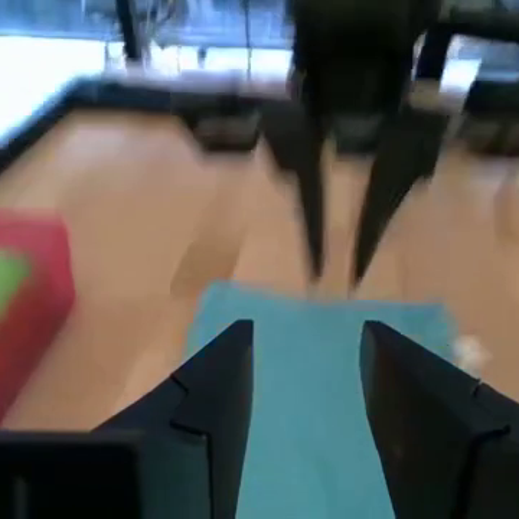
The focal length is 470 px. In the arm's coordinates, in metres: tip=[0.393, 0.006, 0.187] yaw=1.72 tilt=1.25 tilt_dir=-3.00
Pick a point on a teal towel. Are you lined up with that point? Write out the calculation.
Teal towel: pixel (312, 466)
Going straight down, the gripper lands: below the picture
Error right in the picture ~ 0.021 m
Error up in the picture ~ 0.068 m
Picture right, in the arm's axes = (cos(yaw), sin(yaw)) = (cos(1.72), sin(1.72)) = (-0.149, 0.989)
Picture up, in the arm's axes = (-sin(yaw), cos(yaw)) = (-0.989, -0.149)
Move = error right * picture right + error up * picture up = 0.021 * (-0.149, 0.989) + 0.068 * (-0.989, -0.149) = (-0.070, 0.011) m
New position = tip + move = (0.393, 0.006) + (-0.070, 0.011) = (0.323, 0.017) m
Length of the move = sqrt((-0.070)**2 + 0.011**2) = 0.071 m
Lined up (within 0.02 m)? 0.071 >= 0.02, so no
